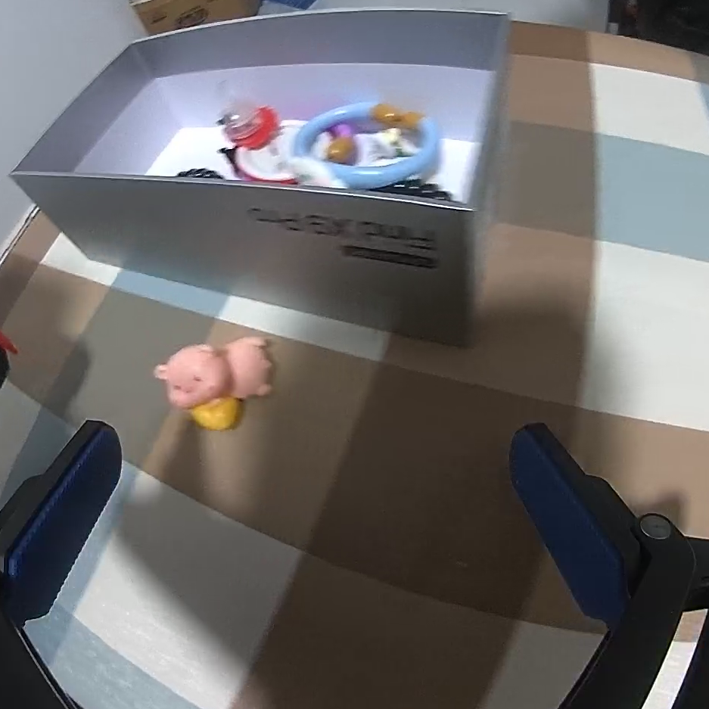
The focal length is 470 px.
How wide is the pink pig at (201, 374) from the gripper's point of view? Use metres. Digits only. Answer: 0.015
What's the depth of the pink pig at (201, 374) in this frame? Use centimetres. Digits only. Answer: 13.1
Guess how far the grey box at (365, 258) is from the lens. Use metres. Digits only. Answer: 0.115
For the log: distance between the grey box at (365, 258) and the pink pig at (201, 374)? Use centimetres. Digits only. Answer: 5.8
